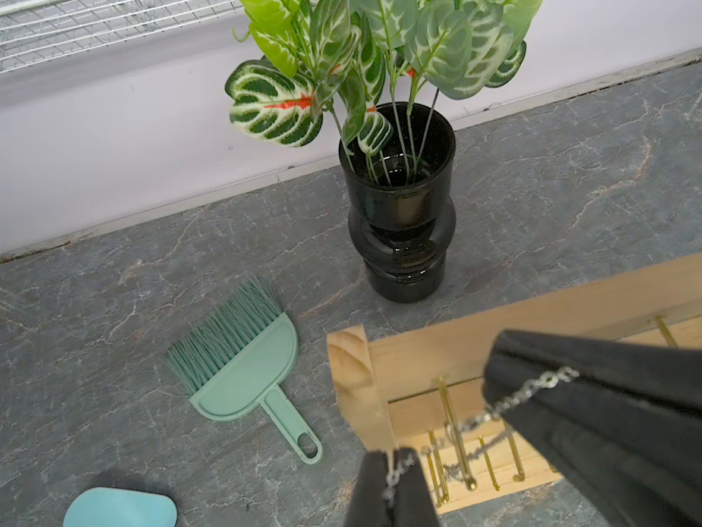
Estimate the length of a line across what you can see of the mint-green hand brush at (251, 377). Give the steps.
Physical span ~ 18.5 cm
Opposite edges: (211, 313), (305, 462)
Apparent span = sqrt((305 - 211)**2 + (462 - 313)**2) = 176 px
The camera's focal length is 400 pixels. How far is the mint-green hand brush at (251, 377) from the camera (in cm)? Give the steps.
Depth = focal length * physical span / apparent span = 400 * 18.5 / 176 = 42.0 cm
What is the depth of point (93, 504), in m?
0.35
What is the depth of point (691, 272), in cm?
14.0
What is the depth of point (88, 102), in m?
0.44
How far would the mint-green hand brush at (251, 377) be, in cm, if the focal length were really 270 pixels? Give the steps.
Depth = focal length * physical span / apparent span = 270 * 18.5 / 176 = 28.4 cm
